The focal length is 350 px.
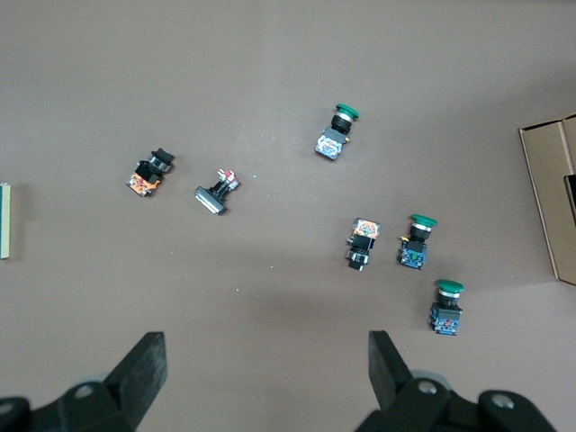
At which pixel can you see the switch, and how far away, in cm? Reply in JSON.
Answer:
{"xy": [150, 173], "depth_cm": 52.7}

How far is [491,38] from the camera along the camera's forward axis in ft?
1.686

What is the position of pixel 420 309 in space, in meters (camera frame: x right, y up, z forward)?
(0.205, -0.144, 0.545)

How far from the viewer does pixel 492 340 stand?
0.543 metres

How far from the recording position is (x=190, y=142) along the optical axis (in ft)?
1.791

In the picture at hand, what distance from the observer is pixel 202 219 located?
553 mm

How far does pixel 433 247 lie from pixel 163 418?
52.5 cm

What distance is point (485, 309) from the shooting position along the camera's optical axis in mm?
540

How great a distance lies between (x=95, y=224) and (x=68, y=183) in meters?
0.080

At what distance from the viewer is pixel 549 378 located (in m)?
0.542

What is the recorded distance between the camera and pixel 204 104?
541mm

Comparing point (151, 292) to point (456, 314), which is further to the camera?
point (151, 292)

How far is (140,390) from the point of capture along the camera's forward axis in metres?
0.126

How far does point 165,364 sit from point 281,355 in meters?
0.438

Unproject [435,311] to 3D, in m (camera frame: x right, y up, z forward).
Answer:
(0.222, -0.145, 0.531)

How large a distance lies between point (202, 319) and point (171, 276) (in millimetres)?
85

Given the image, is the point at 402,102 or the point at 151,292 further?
the point at 151,292
